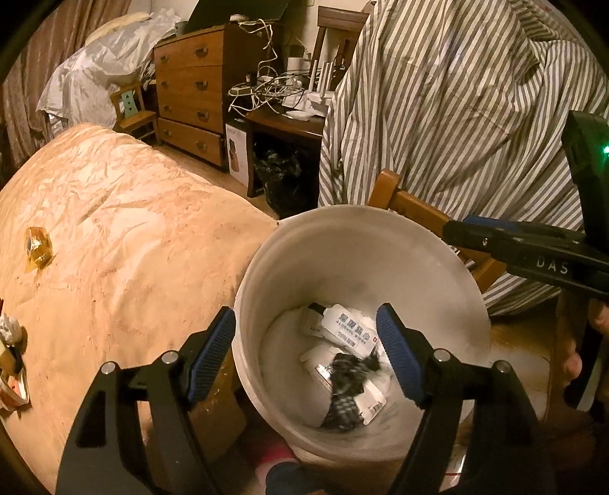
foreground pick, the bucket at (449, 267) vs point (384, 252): the bucket at (449, 267)
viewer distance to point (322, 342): 34.3 cm
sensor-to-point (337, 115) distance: 60.8 cm
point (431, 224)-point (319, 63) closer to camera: point (431, 224)
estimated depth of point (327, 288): 35.5 cm
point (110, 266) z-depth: 19.4 cm
